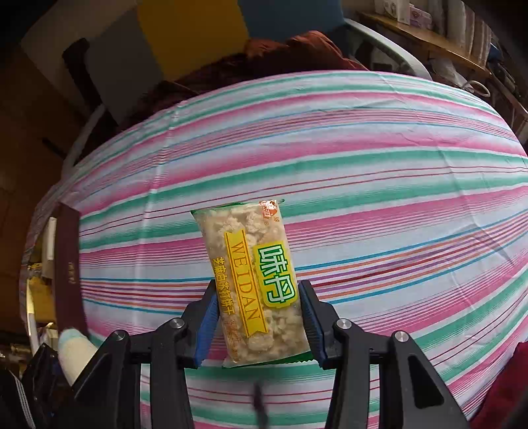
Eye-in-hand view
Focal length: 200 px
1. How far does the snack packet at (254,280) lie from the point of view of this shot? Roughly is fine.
10 centimetres
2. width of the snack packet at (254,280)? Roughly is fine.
4 centimetres
